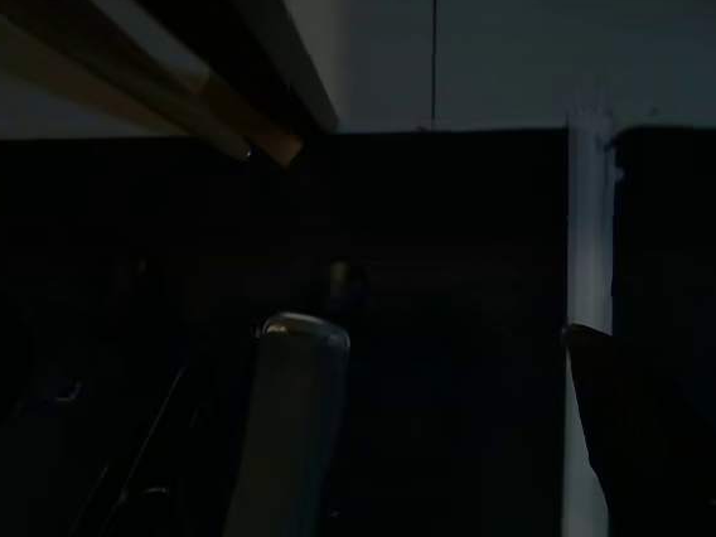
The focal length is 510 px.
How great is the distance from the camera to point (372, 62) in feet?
2.185

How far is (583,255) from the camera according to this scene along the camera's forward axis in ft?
2.115

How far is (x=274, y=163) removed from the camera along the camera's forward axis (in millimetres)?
658

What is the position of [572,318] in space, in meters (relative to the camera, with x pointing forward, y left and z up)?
(0.647, -0.276, -0.064)

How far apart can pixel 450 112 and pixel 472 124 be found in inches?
1.24

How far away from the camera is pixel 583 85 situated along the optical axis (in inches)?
25.45

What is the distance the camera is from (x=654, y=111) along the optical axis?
642 mm

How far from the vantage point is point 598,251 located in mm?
645

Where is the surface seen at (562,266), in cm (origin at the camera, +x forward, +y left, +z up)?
(65.0, -26.4, 0.2)

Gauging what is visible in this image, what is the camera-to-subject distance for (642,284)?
25.30 inches

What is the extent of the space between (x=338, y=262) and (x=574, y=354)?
561 mm

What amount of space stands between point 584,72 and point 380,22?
273mm

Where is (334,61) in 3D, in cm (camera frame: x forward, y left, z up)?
(67.4, 3.1, 27.3)

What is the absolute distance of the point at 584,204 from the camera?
0.646m

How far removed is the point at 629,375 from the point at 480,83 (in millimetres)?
634

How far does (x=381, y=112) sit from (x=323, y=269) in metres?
0.216

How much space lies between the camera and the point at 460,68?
657 mm

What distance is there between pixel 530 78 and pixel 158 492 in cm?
69.1
